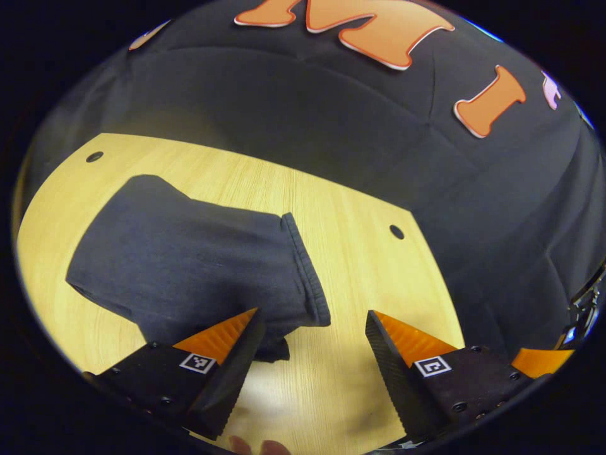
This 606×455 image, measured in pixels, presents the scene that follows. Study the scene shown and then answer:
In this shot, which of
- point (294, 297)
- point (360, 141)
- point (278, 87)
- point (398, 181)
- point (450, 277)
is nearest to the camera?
point (294, 297)

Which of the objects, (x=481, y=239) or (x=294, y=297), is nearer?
(x=294, y=297)

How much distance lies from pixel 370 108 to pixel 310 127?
0.145 meters

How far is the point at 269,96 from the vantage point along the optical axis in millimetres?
351

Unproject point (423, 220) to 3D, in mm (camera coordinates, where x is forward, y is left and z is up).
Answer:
(628, -426, 29)

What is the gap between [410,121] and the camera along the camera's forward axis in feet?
1.107

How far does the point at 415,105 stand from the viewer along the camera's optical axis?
29.9 cm

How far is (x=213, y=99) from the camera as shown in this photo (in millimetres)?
354

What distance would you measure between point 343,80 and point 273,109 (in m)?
0.170

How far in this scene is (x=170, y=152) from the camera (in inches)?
16.60

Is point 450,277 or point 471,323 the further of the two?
point 450,277

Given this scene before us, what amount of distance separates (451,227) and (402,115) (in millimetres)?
515

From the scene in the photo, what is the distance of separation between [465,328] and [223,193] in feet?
2.981

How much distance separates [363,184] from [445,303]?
43.4cm

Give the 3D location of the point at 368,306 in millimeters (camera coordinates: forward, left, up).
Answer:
(305, -110, -153)

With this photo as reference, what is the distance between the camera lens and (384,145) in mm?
409

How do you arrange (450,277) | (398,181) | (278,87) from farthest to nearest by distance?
1. (450,277)
2. (398,181)
3. (278,87)

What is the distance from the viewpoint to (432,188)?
1.640 ft

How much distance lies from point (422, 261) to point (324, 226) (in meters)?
0.304

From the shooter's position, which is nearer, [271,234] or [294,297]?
[294,297]

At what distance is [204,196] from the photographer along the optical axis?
1.165ft

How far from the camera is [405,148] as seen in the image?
40.2 cm

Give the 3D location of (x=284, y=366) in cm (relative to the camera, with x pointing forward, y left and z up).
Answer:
(19.0, 2.6, -19.1)
